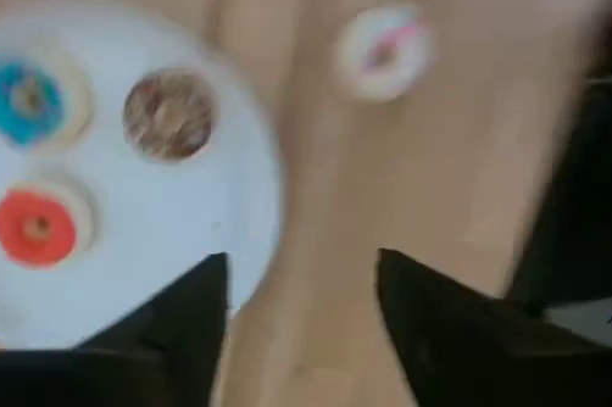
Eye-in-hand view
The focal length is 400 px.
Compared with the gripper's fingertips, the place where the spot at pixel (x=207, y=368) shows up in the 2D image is lower.
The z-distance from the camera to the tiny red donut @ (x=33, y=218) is 206 mm.
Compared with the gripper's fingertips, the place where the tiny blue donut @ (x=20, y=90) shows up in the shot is higher.
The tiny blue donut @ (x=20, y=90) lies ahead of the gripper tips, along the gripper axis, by 98 mm.
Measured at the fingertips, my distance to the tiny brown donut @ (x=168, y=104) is 130 mm.
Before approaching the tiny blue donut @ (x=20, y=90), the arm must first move 128 mm left and 37 mm up.
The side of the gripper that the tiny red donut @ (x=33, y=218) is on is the left.
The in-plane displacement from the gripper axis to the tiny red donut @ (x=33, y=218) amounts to 131 mm left and 28 mm down.
